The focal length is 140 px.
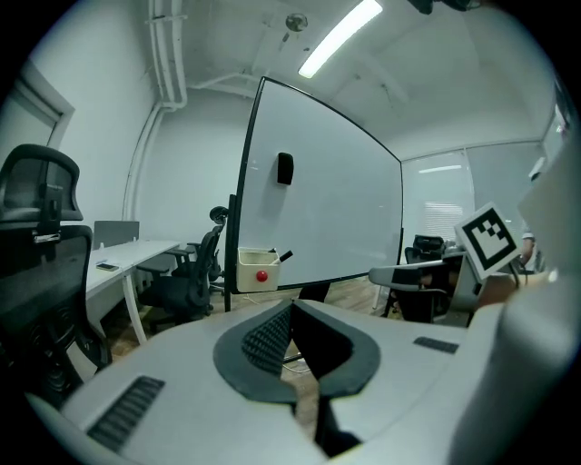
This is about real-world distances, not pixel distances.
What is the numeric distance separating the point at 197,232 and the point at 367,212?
6.961 feet

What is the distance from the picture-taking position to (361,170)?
2.182 feet

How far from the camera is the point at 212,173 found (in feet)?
5.975

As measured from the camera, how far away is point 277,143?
45.6 centimetres

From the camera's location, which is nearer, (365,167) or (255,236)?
(255,236)

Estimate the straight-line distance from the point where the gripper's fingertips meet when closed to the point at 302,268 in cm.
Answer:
43.8

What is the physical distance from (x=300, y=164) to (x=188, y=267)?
1589 mm

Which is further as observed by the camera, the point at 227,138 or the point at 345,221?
the point at 227,138

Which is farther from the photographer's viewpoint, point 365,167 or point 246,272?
point 365,167

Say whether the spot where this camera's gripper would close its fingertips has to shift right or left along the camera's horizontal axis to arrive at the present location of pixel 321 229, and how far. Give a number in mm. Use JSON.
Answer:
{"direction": "right", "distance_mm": 123}

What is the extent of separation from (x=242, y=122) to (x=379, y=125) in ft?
9.151

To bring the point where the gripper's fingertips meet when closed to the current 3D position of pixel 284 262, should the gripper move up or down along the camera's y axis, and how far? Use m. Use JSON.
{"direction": "down", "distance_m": 0.056}

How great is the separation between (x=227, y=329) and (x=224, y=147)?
2.486m

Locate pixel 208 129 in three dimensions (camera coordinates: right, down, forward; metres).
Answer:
(-1.303, -1.643, 1.679)

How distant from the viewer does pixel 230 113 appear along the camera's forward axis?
179.9 centimetres

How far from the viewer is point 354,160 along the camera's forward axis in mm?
636

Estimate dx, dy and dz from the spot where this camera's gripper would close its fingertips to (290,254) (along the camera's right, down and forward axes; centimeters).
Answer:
(-0.7, 0.9, 27.4)

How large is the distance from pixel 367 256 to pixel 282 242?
0.531 m

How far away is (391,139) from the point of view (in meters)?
2.052

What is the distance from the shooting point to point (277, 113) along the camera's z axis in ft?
1.460

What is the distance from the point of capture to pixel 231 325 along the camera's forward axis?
0.064 m

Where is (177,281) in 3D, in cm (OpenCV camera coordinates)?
(-109.2, 47.8, 106.3)

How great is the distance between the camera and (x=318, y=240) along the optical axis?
0.560 m

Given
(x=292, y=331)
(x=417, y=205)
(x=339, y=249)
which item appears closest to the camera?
(x=292, y=331)

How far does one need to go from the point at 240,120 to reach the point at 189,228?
1981mm

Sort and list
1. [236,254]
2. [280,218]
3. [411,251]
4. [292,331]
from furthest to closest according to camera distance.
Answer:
[411,251]
[280,218]
[236,254]
[292,331]

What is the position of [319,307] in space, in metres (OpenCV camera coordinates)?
(0.021, 0.056, 0.093)
